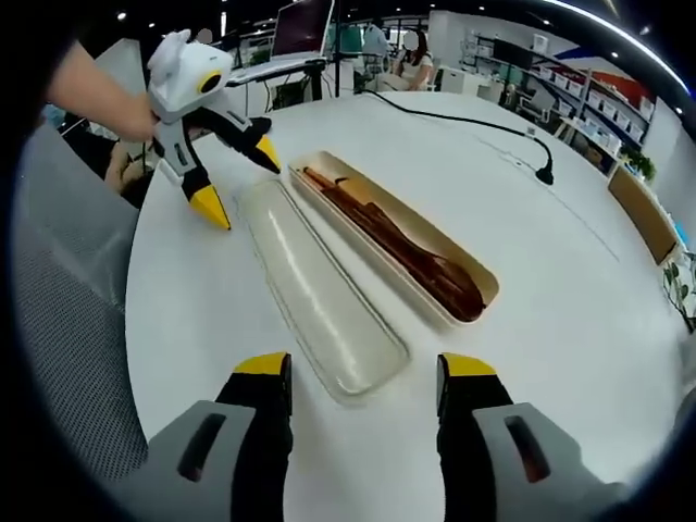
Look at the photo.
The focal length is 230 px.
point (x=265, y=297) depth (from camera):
15.8 centimetres
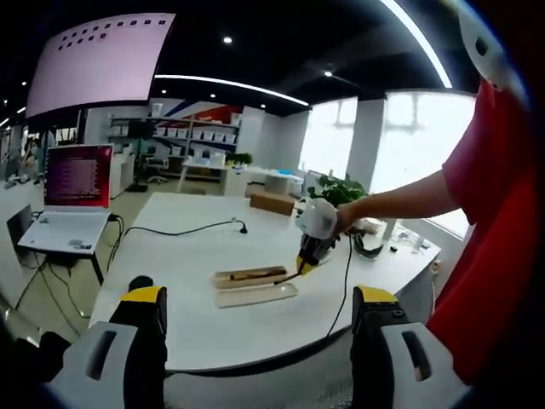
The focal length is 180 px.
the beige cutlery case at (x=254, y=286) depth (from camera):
50.5 centimetres
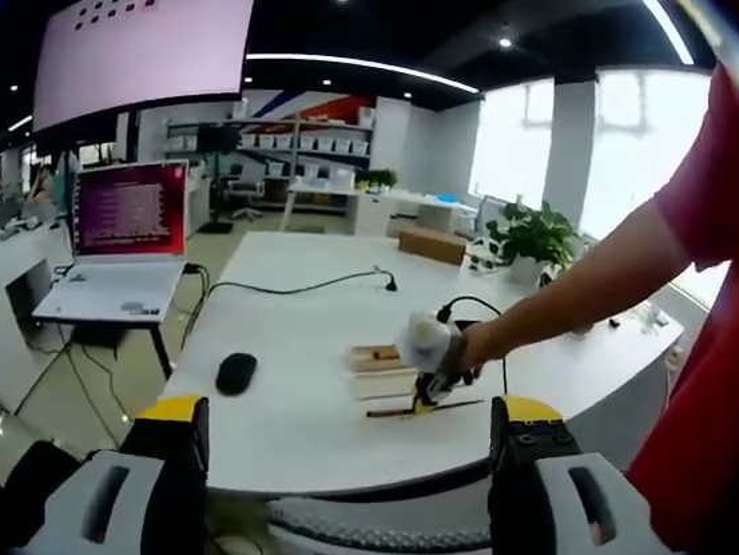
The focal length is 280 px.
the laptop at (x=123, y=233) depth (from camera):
49.1 centimetres
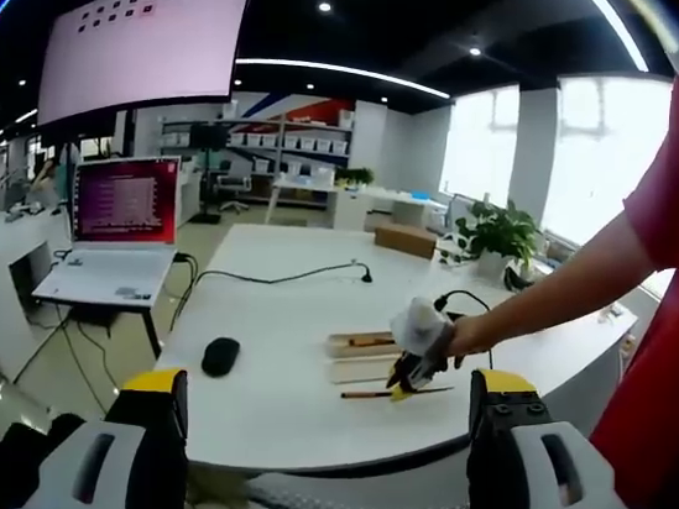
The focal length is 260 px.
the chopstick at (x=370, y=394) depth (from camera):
42.6 centimetres
